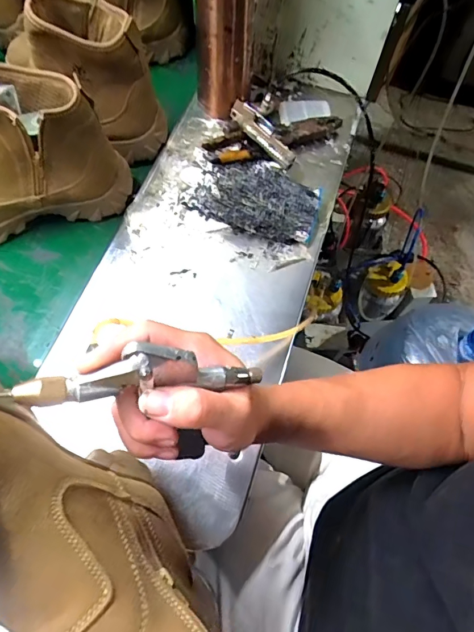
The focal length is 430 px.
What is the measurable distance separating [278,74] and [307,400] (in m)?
0.518

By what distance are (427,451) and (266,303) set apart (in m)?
0.221

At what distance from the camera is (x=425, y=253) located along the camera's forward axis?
1.364 meters

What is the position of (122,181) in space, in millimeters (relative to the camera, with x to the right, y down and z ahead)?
(-141, -165, 524)

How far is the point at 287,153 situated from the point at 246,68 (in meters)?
0.139

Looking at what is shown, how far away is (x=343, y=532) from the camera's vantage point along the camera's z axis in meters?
0.388

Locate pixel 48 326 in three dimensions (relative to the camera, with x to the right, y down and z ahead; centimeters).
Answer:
(-20.9, 1.2, 47.4)

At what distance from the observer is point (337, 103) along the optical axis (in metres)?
0.608

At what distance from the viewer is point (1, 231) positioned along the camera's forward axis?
19.94 inches

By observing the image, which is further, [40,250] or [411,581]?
[40,250]

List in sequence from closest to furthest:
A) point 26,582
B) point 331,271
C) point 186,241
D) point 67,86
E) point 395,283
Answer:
point 26,582, point 67,86, point 186,241, point 395,283, point 331,271

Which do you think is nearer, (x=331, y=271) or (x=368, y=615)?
(x=368, y=615)

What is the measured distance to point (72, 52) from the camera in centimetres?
45.5

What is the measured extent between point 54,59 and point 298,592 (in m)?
0.610

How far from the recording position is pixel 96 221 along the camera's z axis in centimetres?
52.8

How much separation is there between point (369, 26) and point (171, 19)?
29.5 centimetres

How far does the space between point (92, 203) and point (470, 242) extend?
4.108 ft

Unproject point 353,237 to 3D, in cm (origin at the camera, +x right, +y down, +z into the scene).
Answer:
(32.8, -22.0, 120.1)

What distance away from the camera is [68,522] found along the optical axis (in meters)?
0.226

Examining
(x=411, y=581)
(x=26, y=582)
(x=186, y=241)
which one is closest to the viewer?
(x=26, y=582)

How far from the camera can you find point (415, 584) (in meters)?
0.259

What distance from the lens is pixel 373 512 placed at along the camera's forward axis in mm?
369

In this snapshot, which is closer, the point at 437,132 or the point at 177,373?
the point at 177,373
